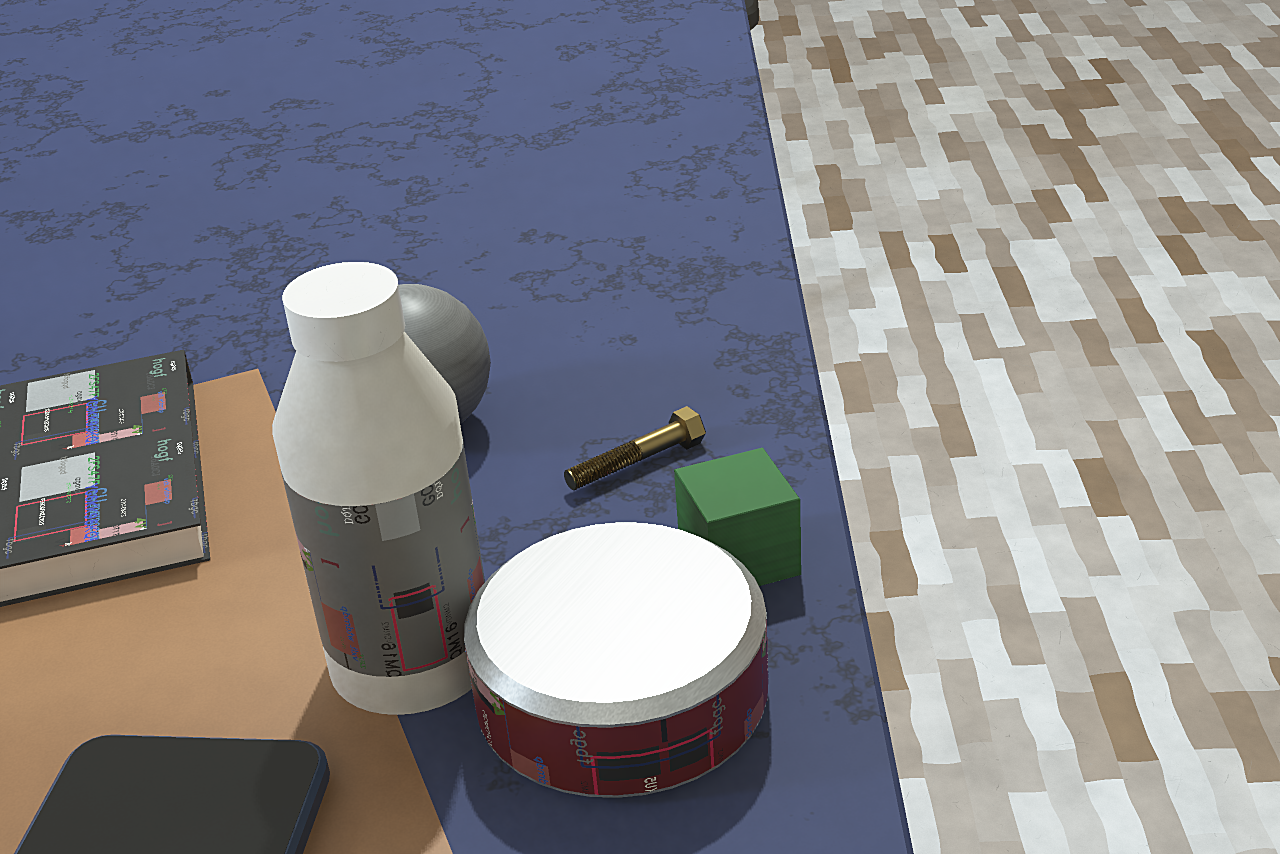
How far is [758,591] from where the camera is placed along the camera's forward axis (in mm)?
448

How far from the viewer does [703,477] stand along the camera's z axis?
1.635 feet

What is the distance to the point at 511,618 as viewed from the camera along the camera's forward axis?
0.441m

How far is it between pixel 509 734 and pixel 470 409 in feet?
0.551

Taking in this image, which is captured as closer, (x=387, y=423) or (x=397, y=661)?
(x=387, y=423)

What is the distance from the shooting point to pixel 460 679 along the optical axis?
464mm

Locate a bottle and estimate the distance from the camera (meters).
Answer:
(377, 493), 0.418 meters

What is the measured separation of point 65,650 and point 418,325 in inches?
6.16

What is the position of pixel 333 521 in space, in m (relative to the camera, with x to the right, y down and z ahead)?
(-0.082, 0.025, 0.424)

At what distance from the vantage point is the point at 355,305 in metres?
0.404

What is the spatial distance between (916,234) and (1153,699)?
3.335 feet

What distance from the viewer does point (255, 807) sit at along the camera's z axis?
1.391ft

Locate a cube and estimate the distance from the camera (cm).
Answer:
[743,512], 48.2 cm

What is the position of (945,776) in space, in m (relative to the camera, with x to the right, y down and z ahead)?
(0.287, 0.328, 1.484)

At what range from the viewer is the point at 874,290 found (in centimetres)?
226.0

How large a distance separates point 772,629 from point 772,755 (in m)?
0.053

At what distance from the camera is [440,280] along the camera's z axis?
68.5 centimetres

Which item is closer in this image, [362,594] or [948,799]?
[362,594]

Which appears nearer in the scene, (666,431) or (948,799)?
(666,431)
